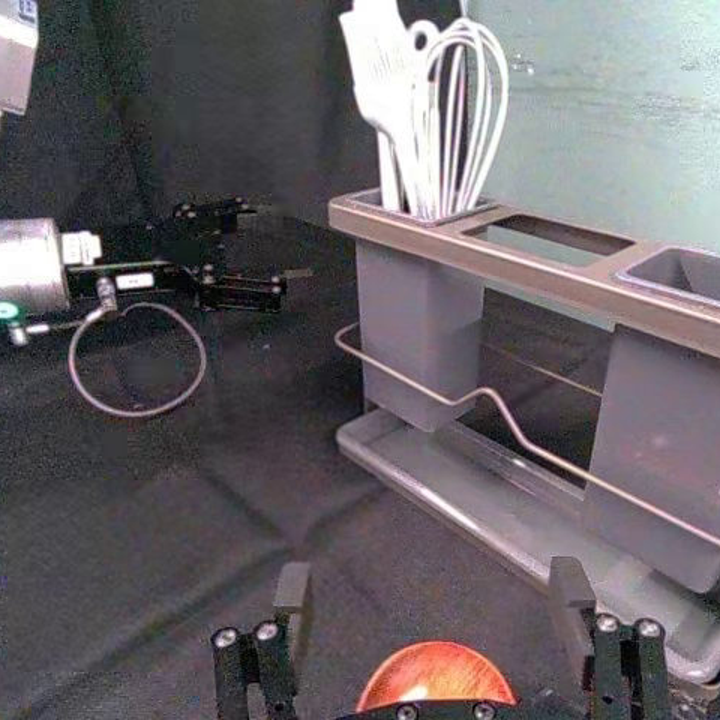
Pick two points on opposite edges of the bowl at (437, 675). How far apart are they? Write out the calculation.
Real size ≈ 5.0 cm
Edges: (370, 677), (498, 670)
Size in pixels = √((498 - 370)² + (677 - 670)²) = 128 px
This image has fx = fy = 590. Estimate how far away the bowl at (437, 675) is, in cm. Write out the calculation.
Distance from the camera = focal length × real size / size in pixels = 590 × 5.0 / 128 = 23.0 cm
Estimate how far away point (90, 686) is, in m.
0.27
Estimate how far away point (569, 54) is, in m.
0.77
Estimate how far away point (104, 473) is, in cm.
38.4
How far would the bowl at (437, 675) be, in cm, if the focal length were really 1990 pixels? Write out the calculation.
Distance from the camera = focal length × real size / size in pixels = 1990 × 5.0 / 128 = 77.7 cm
